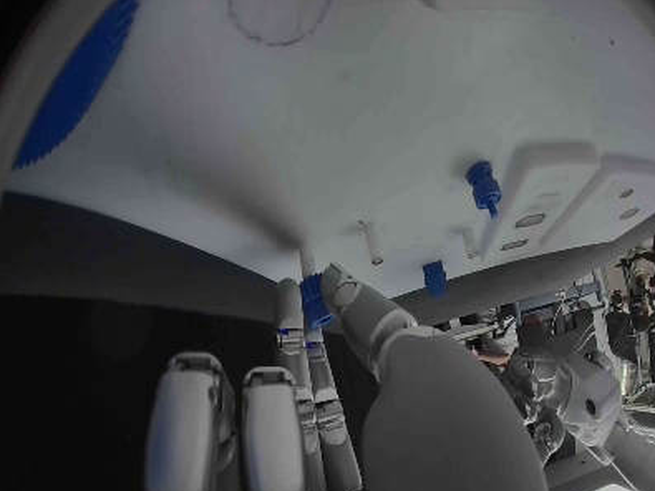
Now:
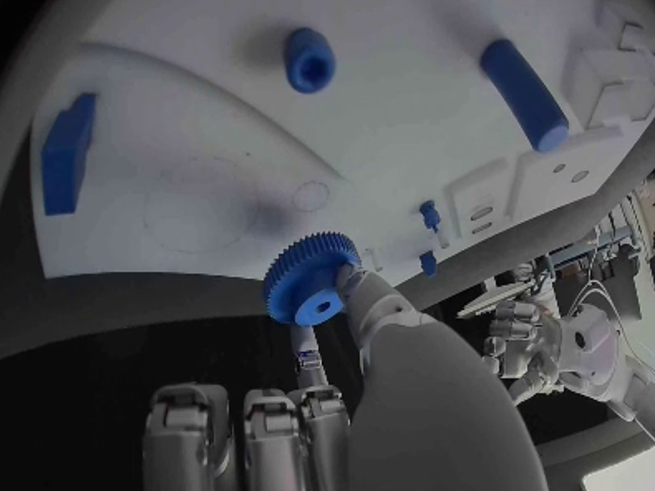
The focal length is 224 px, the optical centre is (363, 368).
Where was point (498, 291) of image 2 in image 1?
[461, 330]
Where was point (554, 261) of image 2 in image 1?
[521, 308]
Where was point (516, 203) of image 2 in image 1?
[561, 224]
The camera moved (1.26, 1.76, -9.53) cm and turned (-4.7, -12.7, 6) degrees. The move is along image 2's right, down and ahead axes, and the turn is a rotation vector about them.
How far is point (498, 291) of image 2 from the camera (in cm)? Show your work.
Same point in image 1: (461, 330)
Lens distortion: too large to triangulate
Estimated depth ≈ 136.0 cm
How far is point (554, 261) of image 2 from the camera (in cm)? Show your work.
Same point in image 1: (521, 308)
Lens distortion: too large to triangulate
Estimated depth ≈ 90.0 cm
